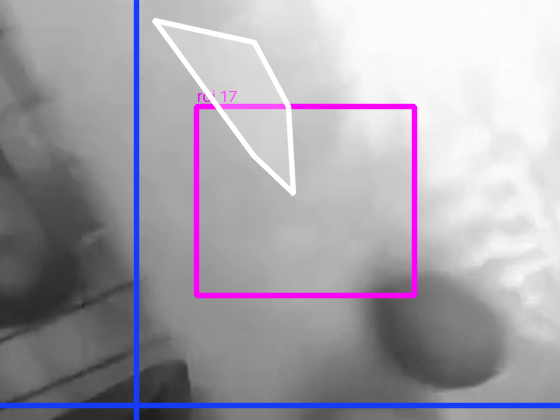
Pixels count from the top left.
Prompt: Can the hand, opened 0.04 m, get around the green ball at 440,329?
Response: No

